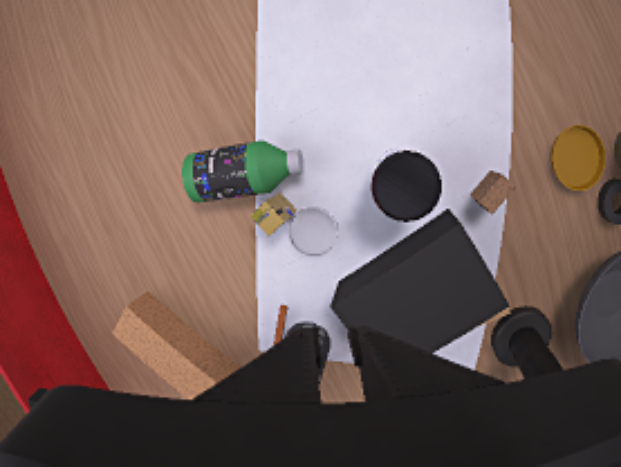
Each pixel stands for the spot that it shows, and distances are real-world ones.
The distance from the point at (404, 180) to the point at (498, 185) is 5.2 in.
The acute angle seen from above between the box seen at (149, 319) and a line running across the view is 37°.
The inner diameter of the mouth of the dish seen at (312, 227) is 2.4 in.
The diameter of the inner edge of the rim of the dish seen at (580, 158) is 3.1 in.
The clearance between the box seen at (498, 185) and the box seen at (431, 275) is 1.2 in.
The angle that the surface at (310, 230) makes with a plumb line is 90°.
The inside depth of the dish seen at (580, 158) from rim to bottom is 0.4 in.
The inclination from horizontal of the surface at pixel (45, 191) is 0°.
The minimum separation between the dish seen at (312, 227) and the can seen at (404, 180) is 2.6 in.
